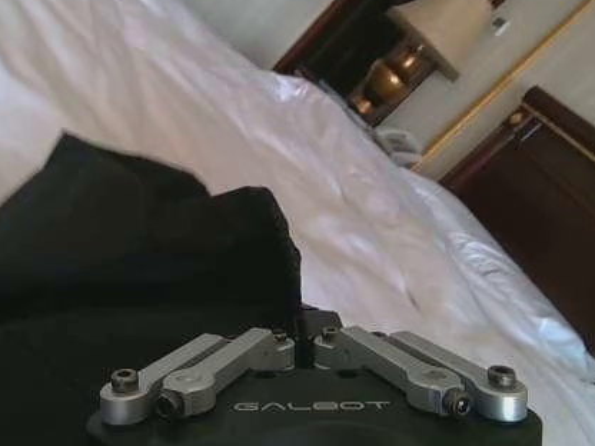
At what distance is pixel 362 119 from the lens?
102.66 inches

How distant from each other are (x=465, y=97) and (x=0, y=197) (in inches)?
95.91

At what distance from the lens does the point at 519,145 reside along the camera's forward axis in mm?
2207

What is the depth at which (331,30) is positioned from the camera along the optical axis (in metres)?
3.629

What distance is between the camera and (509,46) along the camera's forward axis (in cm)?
250.5

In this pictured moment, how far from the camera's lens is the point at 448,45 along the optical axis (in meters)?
2.394

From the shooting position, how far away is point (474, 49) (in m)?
2.632

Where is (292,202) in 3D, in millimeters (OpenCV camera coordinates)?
(-9, -33, 876)

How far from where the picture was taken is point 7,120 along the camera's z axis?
1.431 ft

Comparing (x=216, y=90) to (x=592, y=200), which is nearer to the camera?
(x=216, y=90)

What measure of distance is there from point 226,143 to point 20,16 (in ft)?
1.094

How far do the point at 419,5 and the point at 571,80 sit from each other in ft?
2.294

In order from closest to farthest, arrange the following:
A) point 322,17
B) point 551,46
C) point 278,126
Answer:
point 278,126 → point 551,46 → point 322,17

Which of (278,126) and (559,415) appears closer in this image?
(559,415)

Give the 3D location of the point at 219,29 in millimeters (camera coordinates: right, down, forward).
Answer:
(-498, -1238, 3511)

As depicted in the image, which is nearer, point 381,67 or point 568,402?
point 568,402

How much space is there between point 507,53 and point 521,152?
570 millimetres

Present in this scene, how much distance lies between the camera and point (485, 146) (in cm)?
229.5

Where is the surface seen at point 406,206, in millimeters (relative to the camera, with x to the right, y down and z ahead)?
(266, -42, 1399)

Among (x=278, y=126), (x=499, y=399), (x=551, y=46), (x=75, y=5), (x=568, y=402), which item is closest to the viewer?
(x=499, y=399)

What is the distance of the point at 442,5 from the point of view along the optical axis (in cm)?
239.0

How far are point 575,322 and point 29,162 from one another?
1.801 metres

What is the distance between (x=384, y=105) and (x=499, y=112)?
0.508 metres
